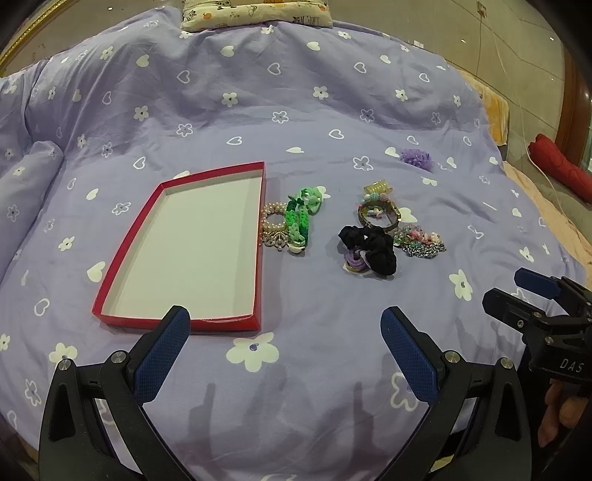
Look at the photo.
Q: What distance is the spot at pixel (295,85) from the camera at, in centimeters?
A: The depth is 51 cm.
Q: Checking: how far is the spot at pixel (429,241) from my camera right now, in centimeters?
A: The depth is 28 cm.
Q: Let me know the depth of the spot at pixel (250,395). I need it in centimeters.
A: Its depth is about 14 cm.
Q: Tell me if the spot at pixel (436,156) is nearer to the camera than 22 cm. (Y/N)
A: N
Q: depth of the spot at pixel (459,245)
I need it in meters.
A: 0.26 m from the camera.
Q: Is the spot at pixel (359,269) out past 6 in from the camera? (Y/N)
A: Y
